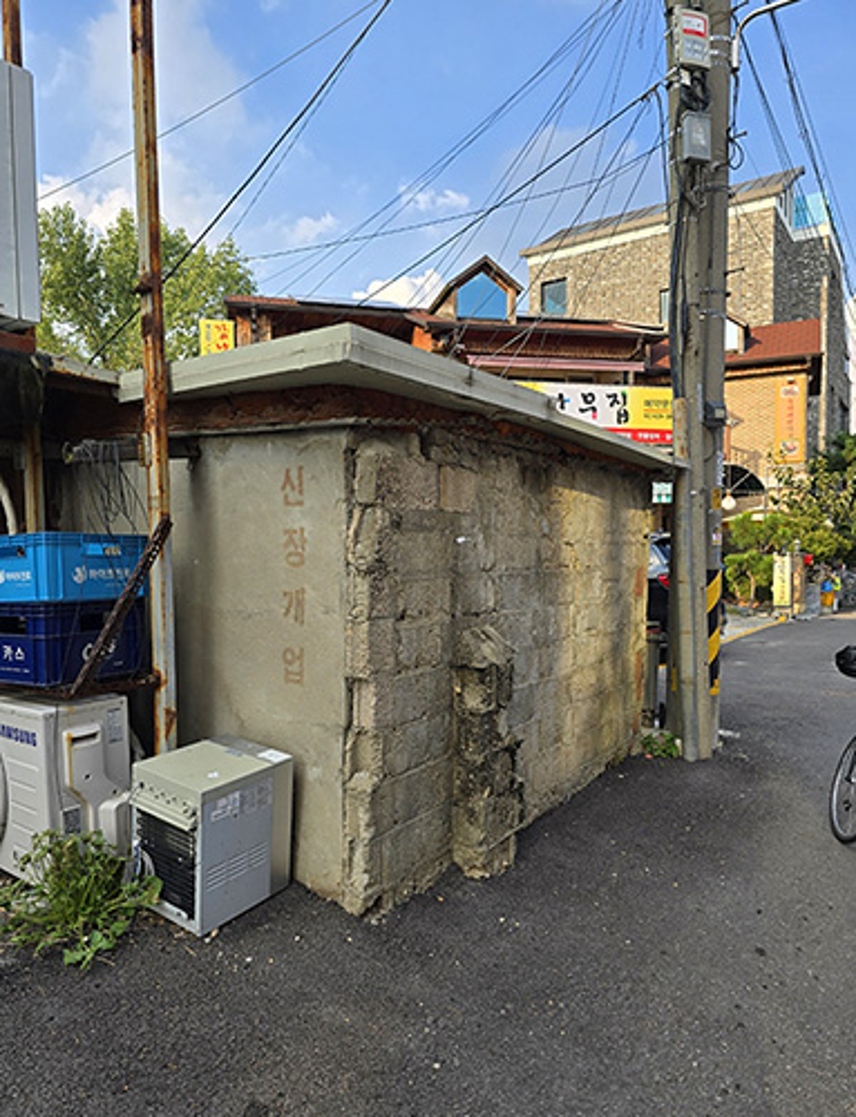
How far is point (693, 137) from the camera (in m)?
5.250
